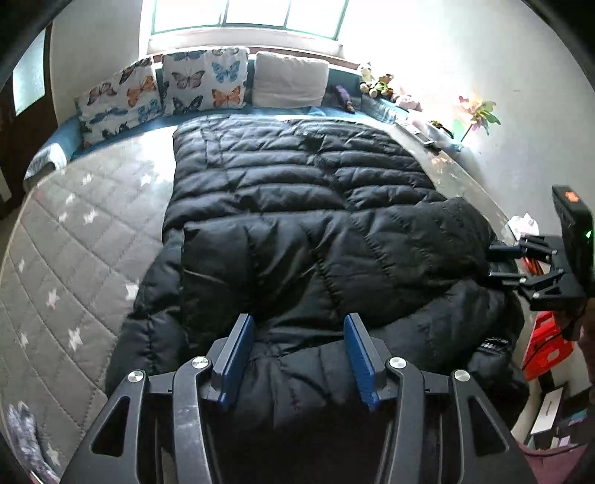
From the camera, how far is the spot at [238, 94]?
(A) 7.2 ft
(B) 4.5 ft
Answer: (B)
Please tell me the depth of the spot at [340, 94] as seen from the camera.
(A) 12.6 ft
(B) 27.5 ft
(C) 5.8 ft
Answer: (C)
Please tell me the depth of the spot at [227, 152] as seen from the camera.
(A) 0.3 ft
(B) 0.6 ft
(C) 1.6 ft
(D) 0.9 ft
Answer: (D)
Along the viewing direction, how far away is the spot at [364, 65]?
(A) 1.6 ft
(B) 5.8 ft
(C) 3.1 ft
Answer: (B)
What depth would a depth sensor at the camera report for the spot at [287, 301]?
(A) 1.0 ft
(B) 0.5 ft
(C) 0.1 ft
(D) 0.2 ft
Answer: (B)
The spot at [375, 410] further away than the spot at [331, 94]?
(A) Yes
(B) No
Answer: (B)
